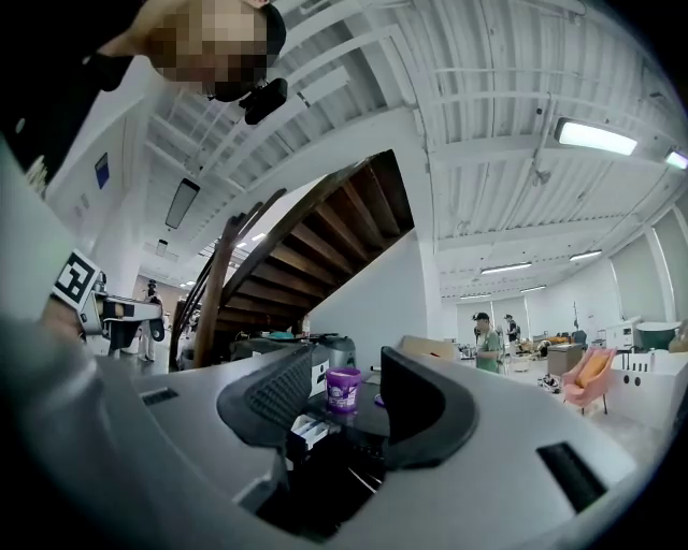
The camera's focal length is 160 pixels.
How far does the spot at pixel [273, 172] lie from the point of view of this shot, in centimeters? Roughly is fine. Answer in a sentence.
Seen from the camera, the spot at pixel [273, 172] lies at a depth of 116 cm.
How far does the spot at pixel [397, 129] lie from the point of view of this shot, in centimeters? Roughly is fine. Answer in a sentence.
Seen from the camera, the spot at pixel [397, 129] lies at a depth of 81 cm.
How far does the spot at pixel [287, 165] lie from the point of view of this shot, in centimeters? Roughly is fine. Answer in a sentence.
Seen from the camera, the spot at pixel [287, 165] lies at a depth of 111 cm.
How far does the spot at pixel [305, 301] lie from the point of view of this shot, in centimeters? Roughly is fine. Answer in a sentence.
Seen from the camera, the spot at pixel [305, 301] lies at a depth of 228 cm.
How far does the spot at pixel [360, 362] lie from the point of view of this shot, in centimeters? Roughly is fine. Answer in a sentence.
Seen from the camera, the spot at pixel [360, 362] lies at a depth of 185 cm.
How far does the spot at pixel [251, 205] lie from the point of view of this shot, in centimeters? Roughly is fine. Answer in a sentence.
Seen from the camera, the spot at pixel [251, 205] lies at a depth of 153 cm.
